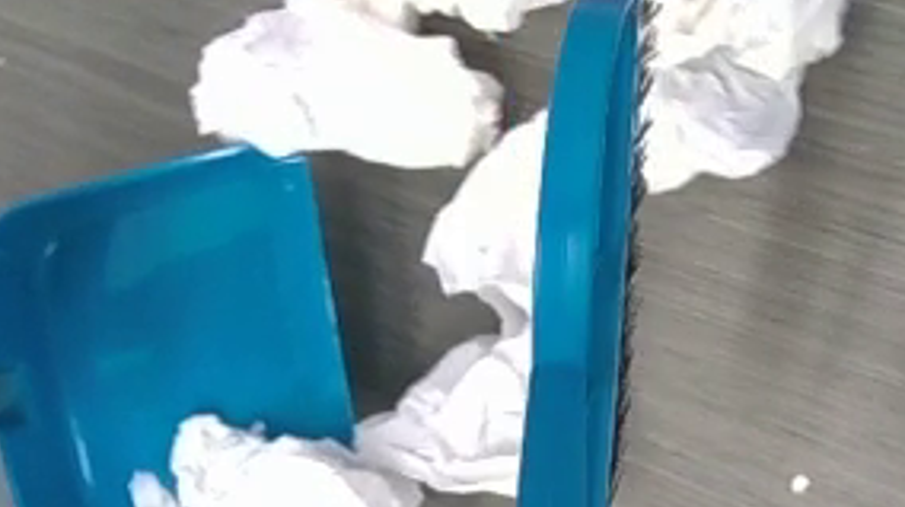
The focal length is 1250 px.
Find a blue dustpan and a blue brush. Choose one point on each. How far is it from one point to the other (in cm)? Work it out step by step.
Blue dustpan: at (154, 298), depth ≈ 38.0 cm
Blue brush: at (591, 180), depth ≈ 15.7 cm
Gap across the image ≈ 13.0 cm
Depth gap = 38.0 - 15.7 = 22.3 cm
Total distance = sqrt(gap across the image^2 + depth gap^2) = sqrt(13.0^2 + 22.3^2) = 25.8 cm
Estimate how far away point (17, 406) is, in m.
0.38
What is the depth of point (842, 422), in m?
0.34
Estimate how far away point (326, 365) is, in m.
0.37
